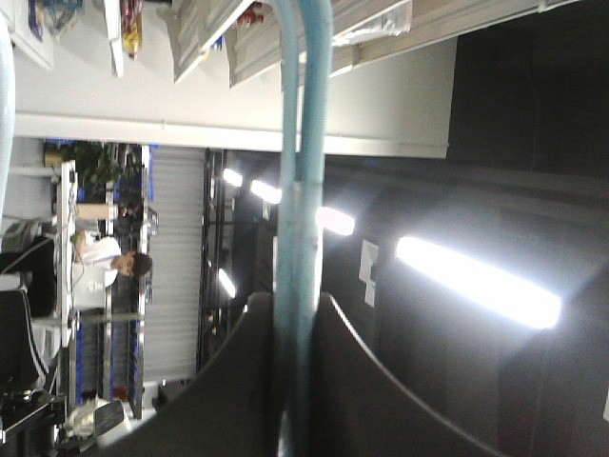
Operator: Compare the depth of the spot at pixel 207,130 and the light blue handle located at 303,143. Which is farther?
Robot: My answer is the spot at pixel 207,130.
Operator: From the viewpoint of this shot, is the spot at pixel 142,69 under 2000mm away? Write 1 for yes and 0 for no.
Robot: 0
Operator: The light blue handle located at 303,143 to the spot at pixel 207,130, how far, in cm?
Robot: Around 270.6cm, point to point.
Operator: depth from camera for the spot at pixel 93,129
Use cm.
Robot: Around 252.8cm.
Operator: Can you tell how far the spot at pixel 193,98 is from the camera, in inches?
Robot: The spot at pixel 193,98 sits about 104.8in away.
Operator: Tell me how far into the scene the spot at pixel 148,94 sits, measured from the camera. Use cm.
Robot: 258.4cm from the camera.
